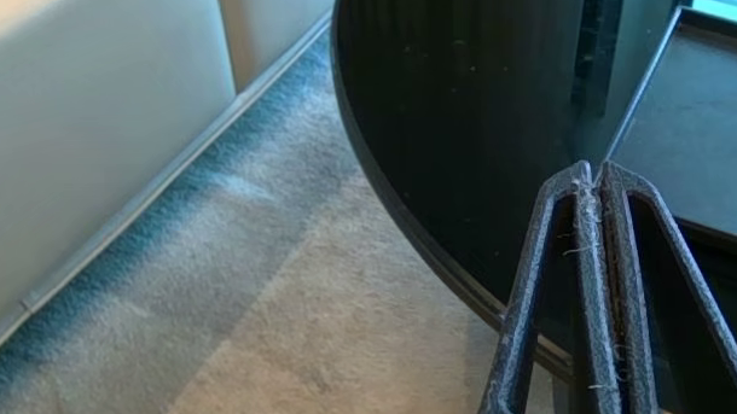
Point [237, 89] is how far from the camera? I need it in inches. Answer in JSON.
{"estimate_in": 44.0}
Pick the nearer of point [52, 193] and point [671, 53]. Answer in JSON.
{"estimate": "point [671, 53]"}
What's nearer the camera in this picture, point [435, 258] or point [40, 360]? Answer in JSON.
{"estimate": "point [435, 258]"}
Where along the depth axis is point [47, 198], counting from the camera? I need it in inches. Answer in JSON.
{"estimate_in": 33.6}
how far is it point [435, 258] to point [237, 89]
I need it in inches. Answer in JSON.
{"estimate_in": 27.6}
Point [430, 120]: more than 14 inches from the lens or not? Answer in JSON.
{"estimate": true}
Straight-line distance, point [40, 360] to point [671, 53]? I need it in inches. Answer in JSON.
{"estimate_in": 31.7}
